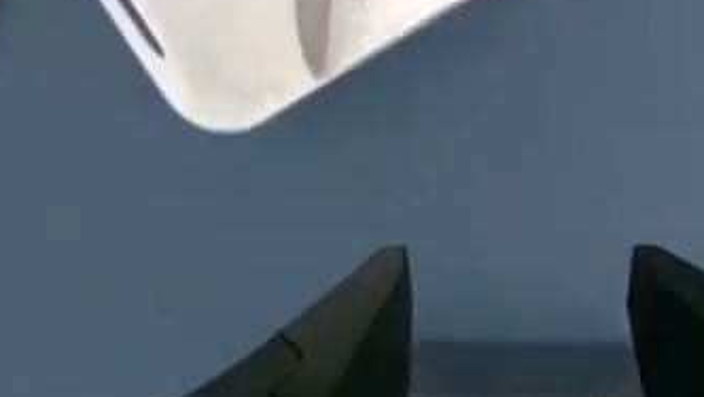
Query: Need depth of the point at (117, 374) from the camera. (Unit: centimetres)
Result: 36.3 centimetres
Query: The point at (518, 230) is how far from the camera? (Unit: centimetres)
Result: 35.3 centimetres
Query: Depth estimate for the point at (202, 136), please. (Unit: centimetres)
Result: 34.6 centimetres
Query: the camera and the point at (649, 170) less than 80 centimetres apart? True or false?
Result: true
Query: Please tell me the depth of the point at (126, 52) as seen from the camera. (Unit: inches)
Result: 13.3 inches
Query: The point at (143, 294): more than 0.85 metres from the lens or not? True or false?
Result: false
